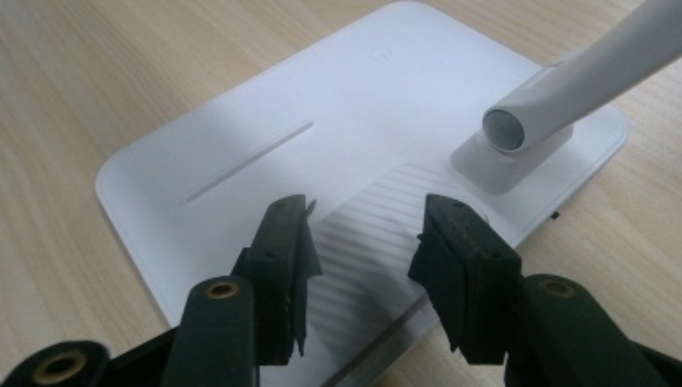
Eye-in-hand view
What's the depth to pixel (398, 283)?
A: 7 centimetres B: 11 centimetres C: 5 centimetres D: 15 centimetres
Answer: B
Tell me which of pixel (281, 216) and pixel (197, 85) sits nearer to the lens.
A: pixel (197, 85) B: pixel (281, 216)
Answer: B
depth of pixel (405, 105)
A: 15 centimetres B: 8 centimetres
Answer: A
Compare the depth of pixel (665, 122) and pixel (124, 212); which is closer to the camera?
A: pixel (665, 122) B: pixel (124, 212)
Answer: B
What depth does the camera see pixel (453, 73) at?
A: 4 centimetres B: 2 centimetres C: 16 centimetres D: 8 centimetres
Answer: C
